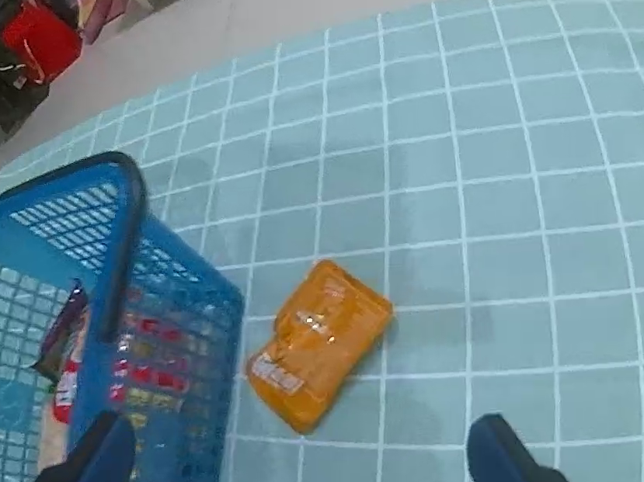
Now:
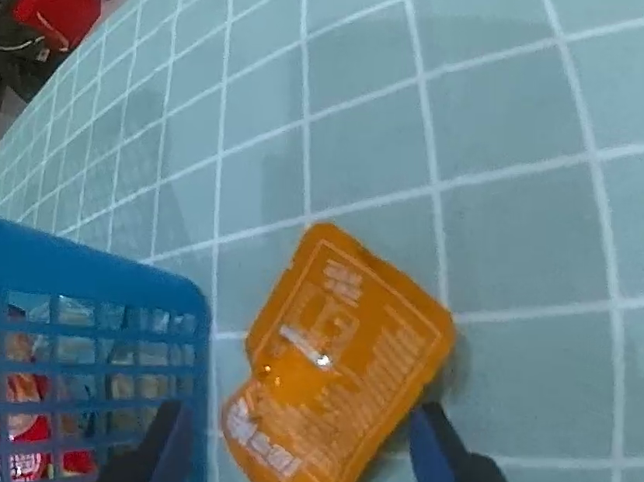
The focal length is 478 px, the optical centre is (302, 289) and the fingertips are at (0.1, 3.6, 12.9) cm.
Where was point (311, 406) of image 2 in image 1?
[312, 351]
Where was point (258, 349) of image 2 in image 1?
[281, 323]
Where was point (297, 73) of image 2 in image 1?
[315, 175]
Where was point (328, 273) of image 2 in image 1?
[326, 285]
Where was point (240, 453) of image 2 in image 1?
[260, 384]
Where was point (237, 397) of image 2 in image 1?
[262, 352]
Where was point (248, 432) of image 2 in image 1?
[269, 369]
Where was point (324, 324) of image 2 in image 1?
[322, 310]
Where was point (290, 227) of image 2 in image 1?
[304, 261]
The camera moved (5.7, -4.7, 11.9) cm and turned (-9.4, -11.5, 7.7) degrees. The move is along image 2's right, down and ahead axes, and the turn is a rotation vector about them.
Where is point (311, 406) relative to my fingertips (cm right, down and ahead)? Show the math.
Same point in image 1: (312, 351)
Lens distortion: small
With the camera's turn undone = (312, 351) rotated by (9.4, 11.5, -7.7) degrees = (412, 264)
Parallax in y = 264 - 406 = -142 px
Pixels from centre = 264 - 289 = -25 px
Depth = (focal length * move down - pixels from centre * move ahead) / parallax = (478 * (-4.7) - (-25) * 11.9) / (-142) = (-2246.6 - (-297.5)) / (-142) = -1949.1 / (-142) = 13.7 cm
Right of the camera = (x - centre x) * depth / focal length = (311 - 302) * 13.7 / 478 = 0.3 cm
Down from the camera = (y - centre y) * depth / focal length = (406 - 289) * 13.7 / 478 = 3.4 cm
From the fingertips = (right, down, depth) - fingertips = (0.3, 3.4, 13.7) - (0.1, 3.6, 12.9) = (0.2, -0.2, 0.8) cm
Between the fingers? maybe
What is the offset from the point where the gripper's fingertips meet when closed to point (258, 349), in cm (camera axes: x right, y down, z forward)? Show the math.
Same point in image 1: (281, 323)
Lens distortion: small
With the camera's turn undone = (281, 323) rotated by (9.4, 11.5, -7.7) degrees = (377, 240)
Parallax in x = 377 - 258 = 119 px
Pixels from centre = 377 - 302 = 75 px
Depth = (focal length * move right - pixels from centre * move ahead) / parallax = (478 * 5.7 - 75 * 11.9) / 119 = (2724.6 - 892.5) / 119 = 1832.1 / 119 = 15.4 cm
Right of the camera = (x - centre x) * depth / focal length = (258 - 302) * 15.4 / 478 = -1.4 cm
Down from the camera = (y - centre y) * depth / focal length = (349 - 289) * 15.4 / 478 = 1.9 cm
From the fingertips = (right, down, depth) - fingertips = (-1.4, 1.9, 15.4) - (0.1, 3.6, 12.9) = (-1.5, -1.7, 2.5) cm
Between the fingers? no
